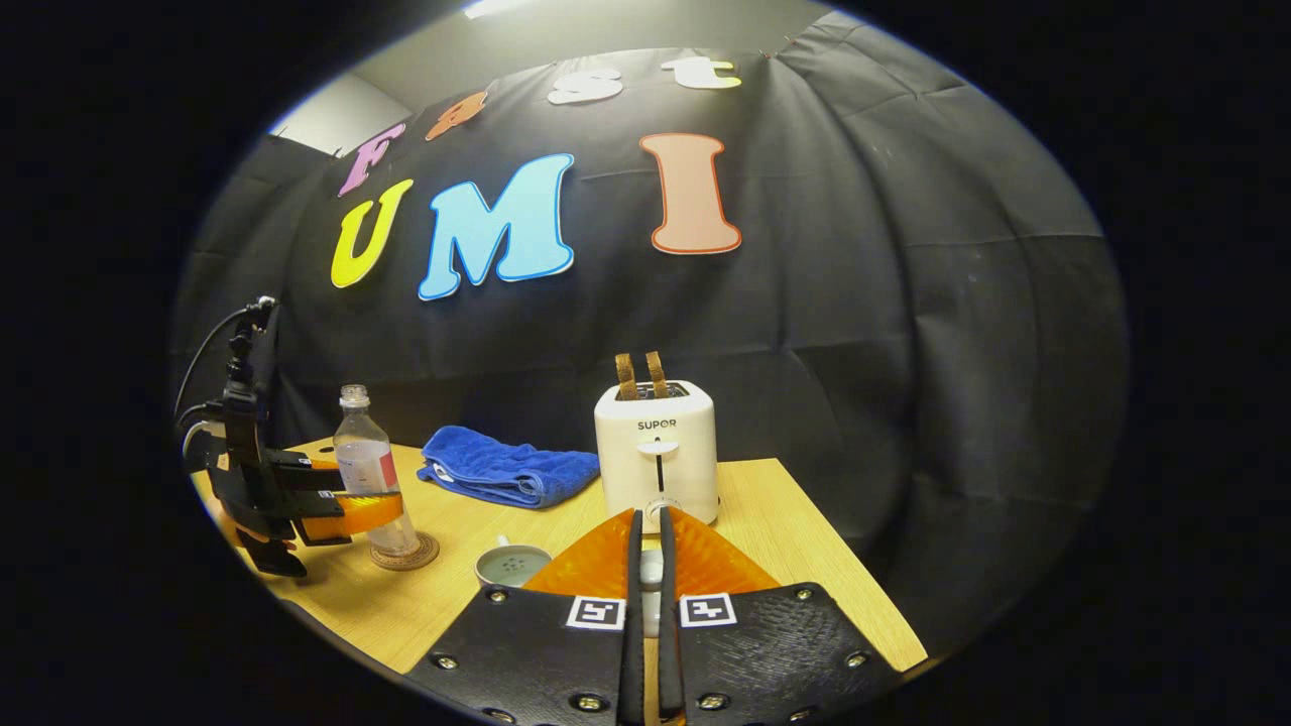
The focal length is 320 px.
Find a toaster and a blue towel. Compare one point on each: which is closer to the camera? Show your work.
Toaster: at (657, 432), depth ≈ 29.0 cm
Blue towel: at (526, 477), depth ≈ 38.7 cm
Compare the depths: 29.0 < 38.7
Answer: toaster
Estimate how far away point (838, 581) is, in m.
0.17
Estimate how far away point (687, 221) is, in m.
0.51
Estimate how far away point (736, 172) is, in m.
0.50
